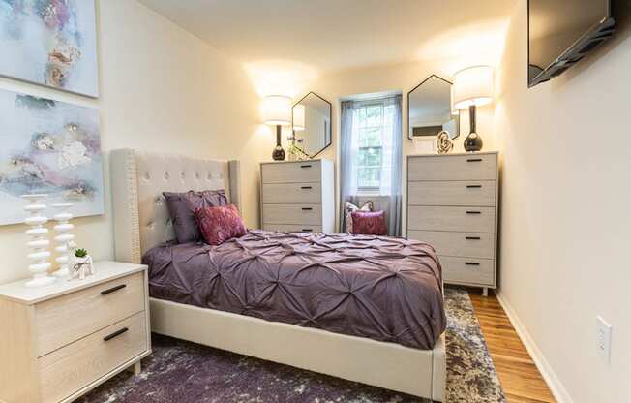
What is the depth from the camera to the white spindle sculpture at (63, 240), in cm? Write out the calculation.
Opposite edges: (63, 203), (65, 276)
Physical span across the view ≈ 37.0 cm
Span in the image = √((65 − 63)² + (276 − 203)²) = 73 px
Focal length ≈ 300 px
Distance = focal length × physical span ÷ span in the image = 300 × 37.0 ÷ 73 = 152.1 cm
